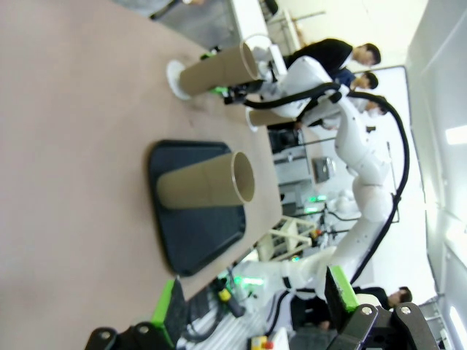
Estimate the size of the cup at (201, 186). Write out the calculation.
Physical size ~ 17.0 cm
Edge pixels: (158, 198), (252, 174)
Size in pixels = sqrt((252 - 158)**2 + (198 - 174)**2) = 97 px
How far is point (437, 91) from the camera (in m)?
2.71
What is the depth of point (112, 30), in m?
0.39
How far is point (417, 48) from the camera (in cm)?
288.4
